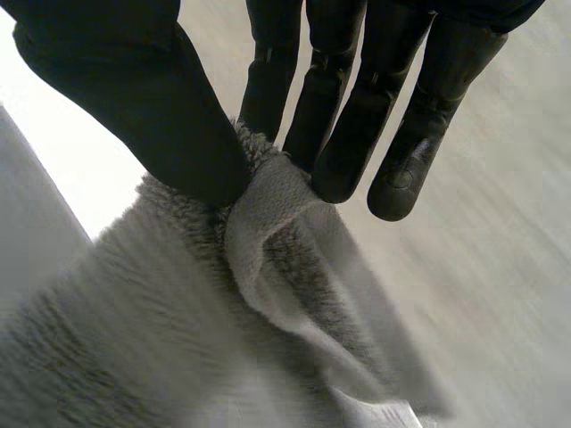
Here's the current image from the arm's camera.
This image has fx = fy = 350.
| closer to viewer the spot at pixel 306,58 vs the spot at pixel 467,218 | spot at pixel 467,218 |
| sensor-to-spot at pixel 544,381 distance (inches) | 18 |
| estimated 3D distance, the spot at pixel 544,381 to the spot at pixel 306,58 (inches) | 24 |
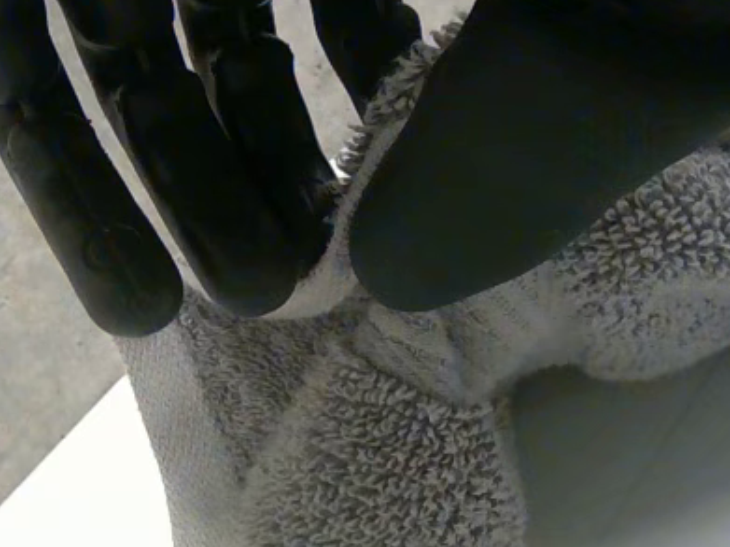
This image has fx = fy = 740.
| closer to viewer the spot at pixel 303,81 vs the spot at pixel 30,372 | spot at pixel 30,372 |
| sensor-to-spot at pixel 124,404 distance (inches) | 24 |
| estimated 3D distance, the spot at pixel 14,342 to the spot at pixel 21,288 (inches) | 2 |
